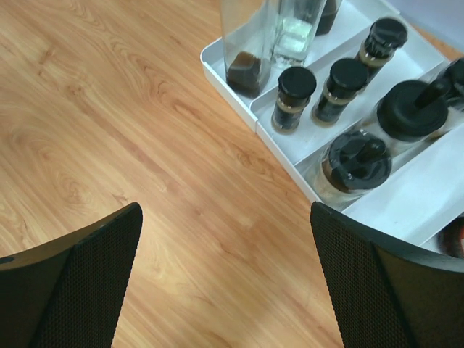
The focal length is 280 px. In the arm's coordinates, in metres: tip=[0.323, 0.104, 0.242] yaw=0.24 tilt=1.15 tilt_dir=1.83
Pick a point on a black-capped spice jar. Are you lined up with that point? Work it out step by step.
Black-capped spice jar: pixel (297, 81)
Where the gripper would land if lowered straight down: (235, 238)
Error right in the image ≈ 0.071 m
Error up in the image ≈ 0.158 m
Image right, in the arm's axes = (cos(yaw), sin(yaw)) = (cos(0.24), sin(0.24)) = (0.971, 0.238)
Image up, in the arm's axes = (-sin(yaw), cos(yaw)) = (-0.238, 0.971)
Move = error right × image right + error up × image up = 0.071 × (0.971, 0.238) + 0.158 × (-0.238, 0.971) = (0.031, 0.170) m
New position = tip + move = (0.323, 0.104) + (0.031, 0.170) = (0.354, 0.274) m
Distance to move = √(0.031² + 0.170²) = 0.173 m
Lined up (within 0.02 m)? 0.173 ≥ 0.02, so no
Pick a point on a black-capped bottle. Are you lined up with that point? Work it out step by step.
Black-capped bottle: pixel (387, 36)
Where the gripper would land if lowered straight down: (235, 238)
Error right in the image ≈ 0.173 m
Error up in the image ≈ 0.211 m
Image right, in the arm's axes = (cos(yaw), sin(yaw)) = (cos(0.24), sin(0.24)) = (0.971, 0.238)
Image up, in the arm's axes = (-sin(yaw), cos(yaw)) = (-0.238, 0.971)
Move = error right × image right + error up × image up = 0.173 × (0.971, 0.238) + 0.211 × (-0.238, 0.971) = (0.118, 0.246) m
New position = tip + move = (0.323, 0.104) + (0.118, 0.246) = (0.441, 0.350) m
Distance to move = √(0.118² + 0.246²) = 0.273 m
Lined up (within 0.02 m)? 0.273 ≥ 0.02, so no
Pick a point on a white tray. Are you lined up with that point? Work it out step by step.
White tray: pixel (415, 219)
Where the gripper would land if lowered straight down: (235, 238)
Error right in the image ≈ 0.232 m
Error up in the image ≈ 0.022 m
Image right, in the arm's axes = (cos(yaw), sin(yaw)) = (cos(0.24), sin(0.24)) = (0.971, 0.238)
Image up, in the arm's axes = (-sin(yaw), cos(yaw)) = (-0.238, 0.971)
Move = error right × image right + error up × image up = 0.232 × (0.971, 0.238) + 0.022 × (-0.238, 0.971) = (0.220, 0.077) m
New position = tip + move = (0.323, 0.104) + (0.220, 0.077) = (0.543, 0.181) m
Distance to move = √(0.220² + 0.077²) = 0.233 m
Lined up (within 0.02 m)? 0.233 ≥ 0.02, so no
